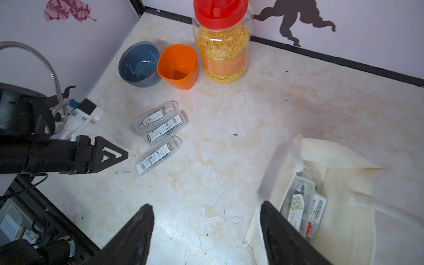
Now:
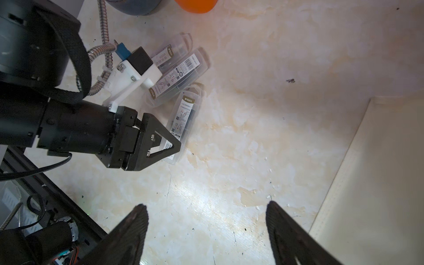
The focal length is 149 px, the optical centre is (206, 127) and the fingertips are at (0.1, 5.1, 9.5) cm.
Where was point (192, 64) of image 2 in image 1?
[176, 121]
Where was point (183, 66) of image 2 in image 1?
[171, 122]
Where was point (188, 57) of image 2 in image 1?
[174, 116]
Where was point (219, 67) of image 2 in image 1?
[194, 123]
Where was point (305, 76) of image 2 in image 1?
[242, 132]
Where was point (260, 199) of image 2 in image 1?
[217, 212]
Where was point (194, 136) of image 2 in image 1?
[175, 168]
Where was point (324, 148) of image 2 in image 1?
[254, 176]
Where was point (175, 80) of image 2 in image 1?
[165, 131]
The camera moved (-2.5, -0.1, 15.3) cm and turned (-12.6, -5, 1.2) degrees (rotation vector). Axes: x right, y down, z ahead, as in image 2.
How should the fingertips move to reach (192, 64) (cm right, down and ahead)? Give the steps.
Match in image 1: (176, 121)
Lens distortion: small, but non-square pixels can throw off triangulation
Depth ≈ 27.8 cm
Right of the camera ≈ -2.7 cm
Down from the camera ≈ -11.0 cm
Offset = (right, down, depth) - fingertips = (-2.7, -11.0, 27.8) - (0.1, 5.1, 9.5) = (-2.8, -16.1, 18.3) cm
Between the fingers? no
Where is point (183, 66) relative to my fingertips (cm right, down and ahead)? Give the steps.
Match in image 1: (171, 122)
Lens distortion: small, but non-square pixels can throw off triangulation
Depth ≈ 28.3 cm
Right of the camera ≈ -4.4 cm
Down from the camera ≈ -10.9 cm
Offset = (right, down, depth) - fingertips = (-4.4, -10.9, 28.3) - (0.1, 5.1, 9.5) = (-4.5, -16.0, 18.8) cm
Between the fingers? no
